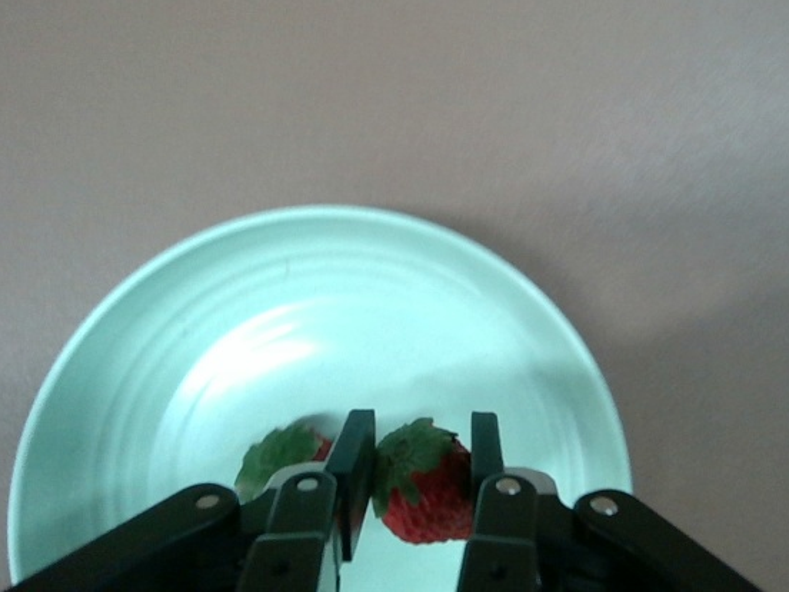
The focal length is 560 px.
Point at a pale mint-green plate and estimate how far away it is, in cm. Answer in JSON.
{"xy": [288, 313], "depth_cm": 19.9}
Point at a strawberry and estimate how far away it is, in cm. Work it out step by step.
Pixel: (420, 495)
Edge pixels: (423, 418), (423, 542)
Apparent span = 542 - 418 = 124 px
Actual span ~ 3.2 cm
Depth = focal length * actual span / apparent span = 560 * 3.2 / 124 = 14.5 cm
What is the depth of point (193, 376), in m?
0.197
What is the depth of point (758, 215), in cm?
21.2
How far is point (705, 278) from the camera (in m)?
0.211
